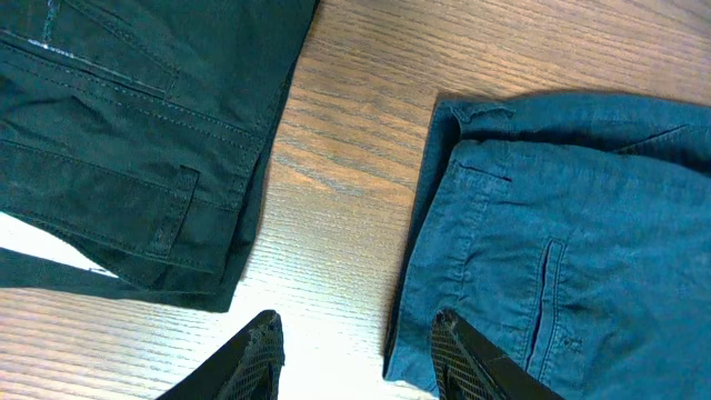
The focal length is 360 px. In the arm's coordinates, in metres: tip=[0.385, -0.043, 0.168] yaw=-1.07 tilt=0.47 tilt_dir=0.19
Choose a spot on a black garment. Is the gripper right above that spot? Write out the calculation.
Black garment: at (122, 145)
Where the gripper would land: (321, 241)
Error right in the picture ≈ -0.113 m
Error up in the picture ≈ 0.062 m
Picture right, in the arm's axes = (cos(yaw), sin(yaw)) = (cos(-1.07), sin(-1.07)) = (0.480, -0.877)
Picture up, in the arm's axes = (-sin(yaw), cos(yaw)) = (0.877, 0.480)
Move = error right × picture right + error up × picture up = -0.113 × (0.480, -0.877) + 0.062 × (0.877, 0.480) = (0.000, 0.129) m
New position = tip + move = (0.385, -0.043) + (0.000, 0.129) = (0.385, 0.086) m
Length of the move = √(0.000² + 0.129²) = 0.129 m
Lined up (within 0.02 m)? 0.129 ≥ 0.02, so no
